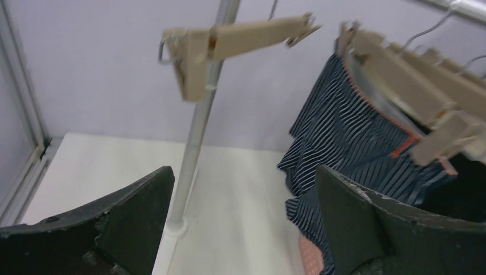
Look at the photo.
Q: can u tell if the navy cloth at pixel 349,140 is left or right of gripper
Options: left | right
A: right
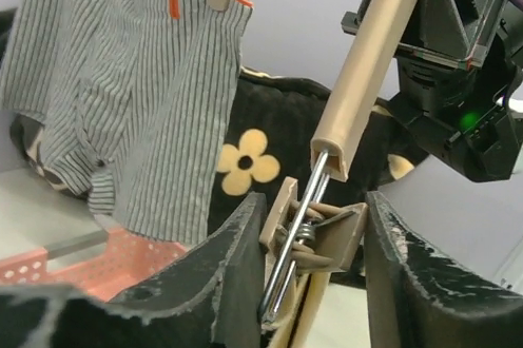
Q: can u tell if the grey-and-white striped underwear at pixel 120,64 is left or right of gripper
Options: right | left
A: left
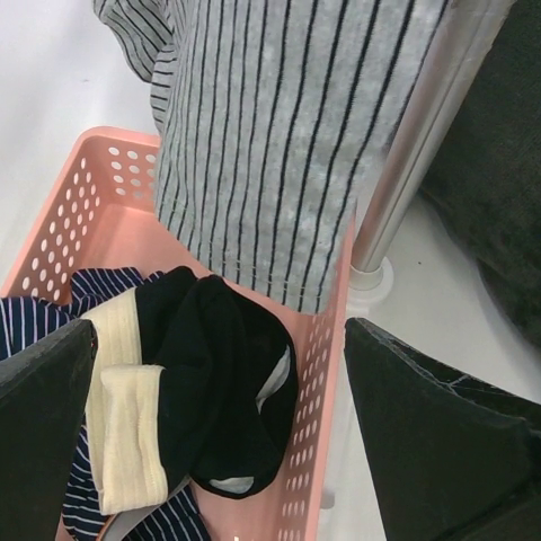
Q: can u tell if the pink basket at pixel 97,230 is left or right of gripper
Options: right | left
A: left
